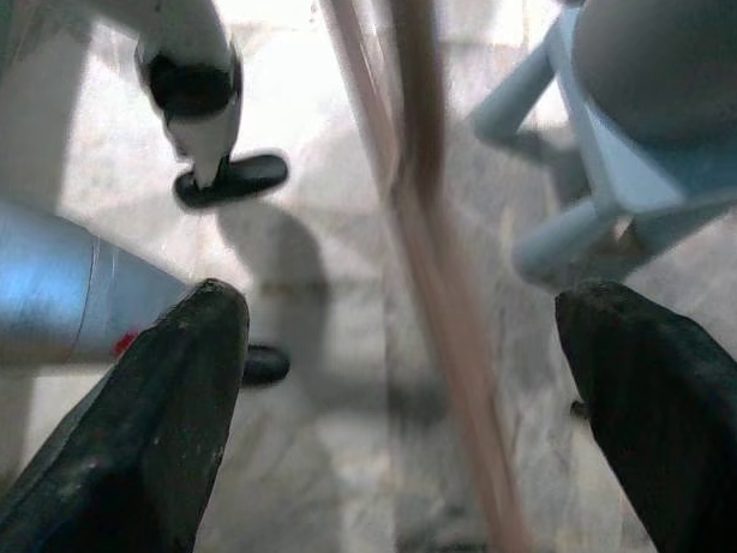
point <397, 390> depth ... 0.79 metres
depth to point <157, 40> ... 0.40 metres
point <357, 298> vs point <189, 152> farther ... point <357, 298>
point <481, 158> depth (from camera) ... 0.88 metres
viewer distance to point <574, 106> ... 0.65 metres
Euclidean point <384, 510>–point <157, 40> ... 0.70 metres
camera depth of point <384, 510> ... 0.76 metres
